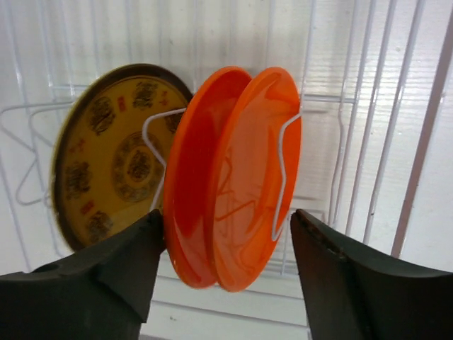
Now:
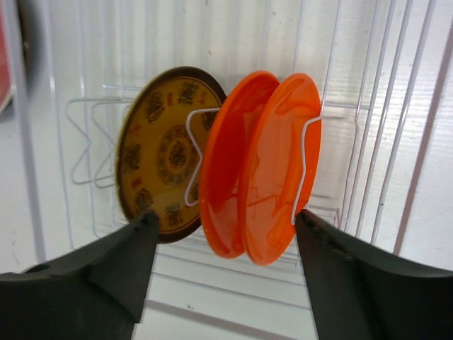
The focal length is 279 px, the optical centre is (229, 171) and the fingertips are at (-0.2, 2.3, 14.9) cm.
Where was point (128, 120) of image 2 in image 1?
[63, 137]
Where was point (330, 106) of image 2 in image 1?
[311, 100]
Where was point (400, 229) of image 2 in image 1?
[398, 229]
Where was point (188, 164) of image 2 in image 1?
[153, 175]
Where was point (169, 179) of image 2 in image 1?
[130, 195]
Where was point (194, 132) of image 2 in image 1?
[155, 140]
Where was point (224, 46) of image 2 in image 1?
[187, 34]
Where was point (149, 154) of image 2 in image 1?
[101, 171]
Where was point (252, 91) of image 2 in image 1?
[220, 90]
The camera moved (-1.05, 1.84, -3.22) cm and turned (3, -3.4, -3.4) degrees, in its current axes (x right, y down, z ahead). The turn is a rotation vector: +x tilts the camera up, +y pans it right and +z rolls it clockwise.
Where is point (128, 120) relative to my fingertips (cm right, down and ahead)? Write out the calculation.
Match in image 1: (63, 137)
Lens distortion: small
Corrected for the turn = (63, 137) rotated by (-3, 3.4, 3.4) degrees = (87, 144)
Disparity in x = 87 - 128 = -41 px
Pixels from centre = 87 - 229 = -142 px
Depth = (focal length * move right - pixels from centre * move ahead) / disparity = (279 * (-1.05) - (-142) * (-3.22)) / (-41) = (-292.95 - 457.24) / (-41) = -750.19 / (-41) = 18.3 cm
Right of the camera = (x - centre x) * depth / focal length = (128 - 229) * 18.3 / 279 = -6.6 cm
Down from the camera = (y - centre y) * depth / focal length = (120 - 171) * 18.3 / 279 = -3.3 cm
From the fingertips = (right, down, depth) - fingertips = (-6.6, -3.3, 18.3) - (-0.2, 2.3, 14.9) = (-6.4, -5.6, 3.4) cm
Is that point where the fingertips would close? no
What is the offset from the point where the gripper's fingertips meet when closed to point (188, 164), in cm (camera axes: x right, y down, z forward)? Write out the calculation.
Match in image 1: (153, 175)
Lens distortion: small
Corrected for the turn = (153, 175) rotated by (-3, 3.4, 3.4) degrees = (170, 185)
Disparity in y = 185 - 164 = 21 px
Pixels from centre = 185 - 171 = 14 px
Depth = (focal length * move down - pixels from centre * move ahead) / disparity = (279 * 1.84 - 14 * (-3.22)) / 21 = (513.36 - (-45.08)) / 21 = 558.44 / 21 = 26.6 cm
Right of the camera = (x - centre x) * depth / focal length = (188 - 229) * 26.6 / 279 = -3.9 cm
Down from the camera = (y - centre y) * depth / focal length = (164 - 171) * 26.6 / 279 = -0.7 cm
From the fingertips = (right, down, depth) - fingertips = (-3.9, -0.7, 26.6) - (-0.2, 2.3, 14.9) = (-3.7, -3.0, 11.7) cm
Is that point where the fingertips would close? no
